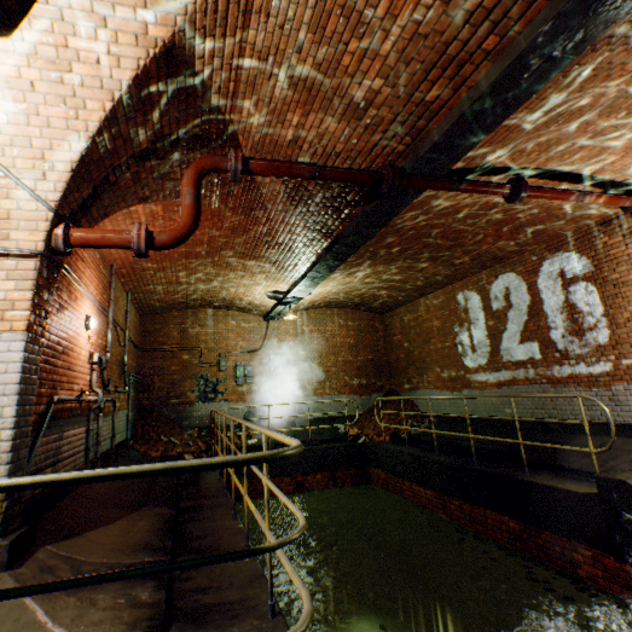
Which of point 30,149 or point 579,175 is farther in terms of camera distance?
point 579,175

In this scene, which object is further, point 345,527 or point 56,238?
point 345,527

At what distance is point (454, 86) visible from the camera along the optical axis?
384 cm

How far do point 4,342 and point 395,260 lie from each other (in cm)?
857

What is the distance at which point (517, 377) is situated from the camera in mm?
9740

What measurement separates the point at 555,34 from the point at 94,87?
390cm

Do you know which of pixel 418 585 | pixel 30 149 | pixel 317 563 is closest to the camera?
pixel 30 149

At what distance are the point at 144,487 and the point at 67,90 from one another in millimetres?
6206

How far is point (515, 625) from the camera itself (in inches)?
283

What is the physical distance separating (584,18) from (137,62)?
366 centimetres

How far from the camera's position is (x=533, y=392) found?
30.6 ft

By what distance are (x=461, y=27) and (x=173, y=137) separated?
310 cm

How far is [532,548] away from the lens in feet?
22.2

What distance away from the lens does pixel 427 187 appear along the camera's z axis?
17.1 feet

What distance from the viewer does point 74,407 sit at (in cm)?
559

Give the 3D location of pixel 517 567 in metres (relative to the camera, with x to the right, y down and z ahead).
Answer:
(3.37, 4.20, 7.07)

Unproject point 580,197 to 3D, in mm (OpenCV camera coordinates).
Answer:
(3998, -1828, 6022)

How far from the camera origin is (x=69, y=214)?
3715 mm

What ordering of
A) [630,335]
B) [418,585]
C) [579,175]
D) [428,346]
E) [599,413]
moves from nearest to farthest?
[579,175], [630,335], [599,413], [418,585], [428,346]

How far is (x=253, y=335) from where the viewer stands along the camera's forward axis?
1428cm

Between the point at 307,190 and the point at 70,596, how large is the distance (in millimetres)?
5365

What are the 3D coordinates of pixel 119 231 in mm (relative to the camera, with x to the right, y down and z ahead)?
(-2019, -875, 3780)

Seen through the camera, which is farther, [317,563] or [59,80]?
[317,563]
